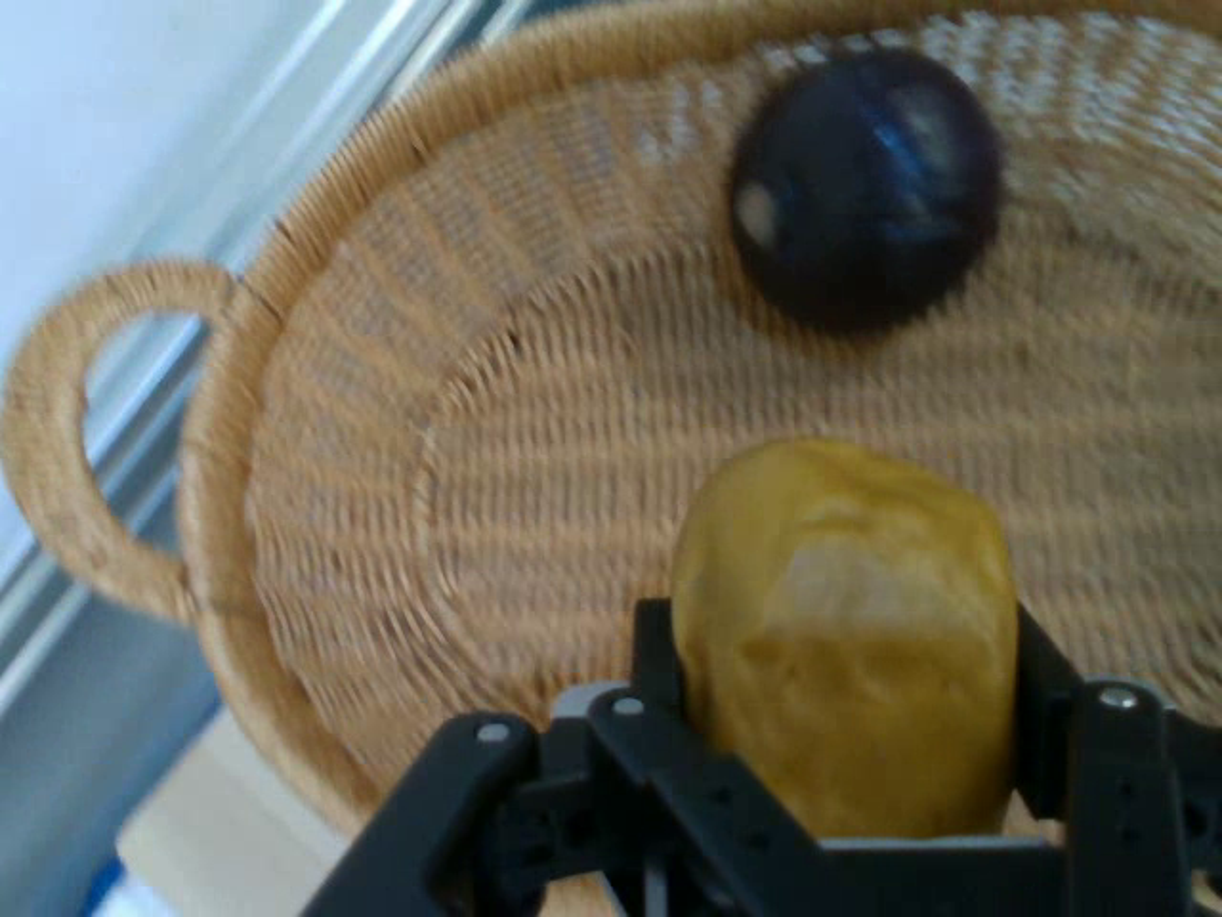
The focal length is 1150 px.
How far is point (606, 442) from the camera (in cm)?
37.8
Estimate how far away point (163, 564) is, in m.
0.312
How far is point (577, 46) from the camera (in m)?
0.366
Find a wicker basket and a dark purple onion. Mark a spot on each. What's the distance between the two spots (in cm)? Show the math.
Wicker basket: at (382, 480), depth ≈ 38.3 cm
Dark purple onion: at (867, 186), depth ≈ 31.5 cm
Offset in the image plane ≈ 16.7 cm
Depth offset = 38.3 - 31.5 = 6.8 cm
Total distance = √(offset in the image plane² + depth offset²) = √(16.7² + 6.8²) = 18.0 cm
